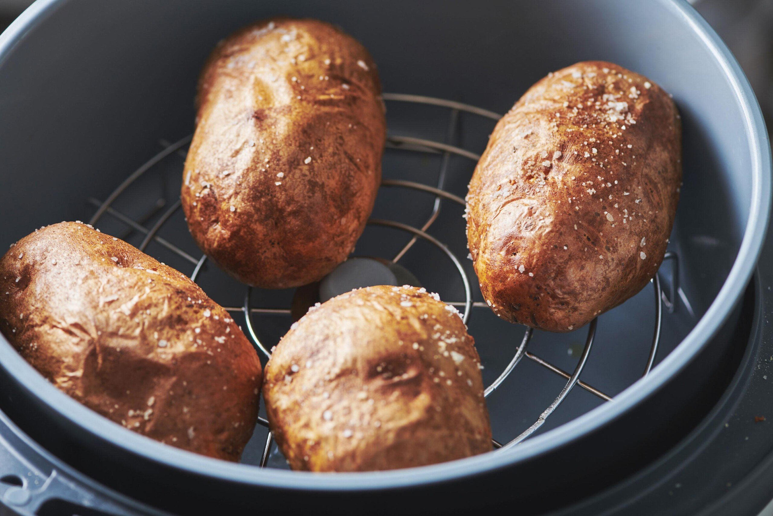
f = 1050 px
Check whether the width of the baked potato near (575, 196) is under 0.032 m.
No
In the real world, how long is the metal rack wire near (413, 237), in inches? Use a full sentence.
Judging from the image, the metal rack wire near (413, 237) is about 8.6 in long.
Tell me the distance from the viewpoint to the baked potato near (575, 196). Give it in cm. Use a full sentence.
In this image, the depth of the baked potato near (575, 196) is roughly 31.9 cm.
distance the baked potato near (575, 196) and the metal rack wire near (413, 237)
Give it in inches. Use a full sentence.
The real-world distance between the baked potato near (575, 196) and the metal rack wire near (413, 237) is approximately 3.2 in.
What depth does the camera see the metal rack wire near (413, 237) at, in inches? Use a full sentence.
Along the camera's viewing axis, the metal rack wire near (413, 237) is 15.2 in out.
